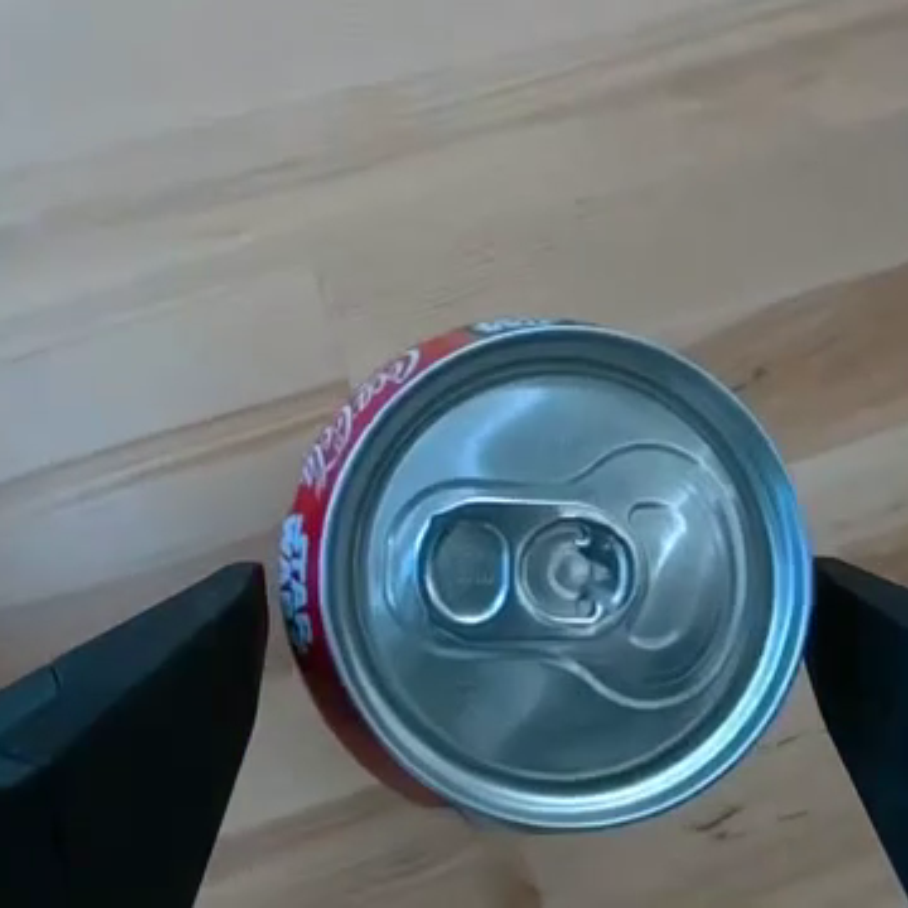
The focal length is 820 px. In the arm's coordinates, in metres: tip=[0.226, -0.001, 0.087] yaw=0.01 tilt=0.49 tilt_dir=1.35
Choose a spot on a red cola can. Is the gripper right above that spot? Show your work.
Red cola can: at (553, 578)
Spot straight below the gripper: (536, 603)
Error right in the image ≈ -0.001 m
Error up in the image ≈ 0.003 m
Image right, in the arm's axes = (cos(yaw), sin(yaw)) = (cos(0.01), sin(0.01)) = (1.000, 0.010)
Image up, in the arm's axes = (-sin(yaw), cos(yaw)) = (-0.010, 1.000)
Move = error right × image right + error up × image up = -0.001 × (1.000, 0.010) + 0.003 × (-0.010, 1.000) = (-0.001, 0.003) m
Target = tip + move = (0.226, -0.001) + (-0.001, 0.003) = (0.225, 0.002) m
Length of the move = √((-0.001)² + 0.003²) = 0.003 m
Lined up (within 0.02 m)? 0.003 < 0.02, so yes
